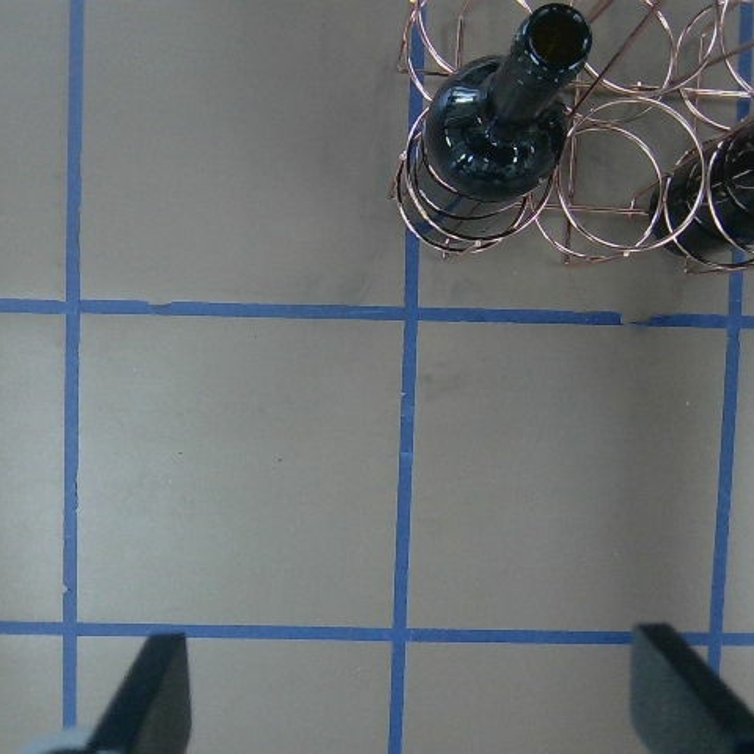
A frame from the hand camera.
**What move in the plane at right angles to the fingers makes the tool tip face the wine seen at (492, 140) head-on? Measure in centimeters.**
Right 5.5 cm and up 15.3 cm

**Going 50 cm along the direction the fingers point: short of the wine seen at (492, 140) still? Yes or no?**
No

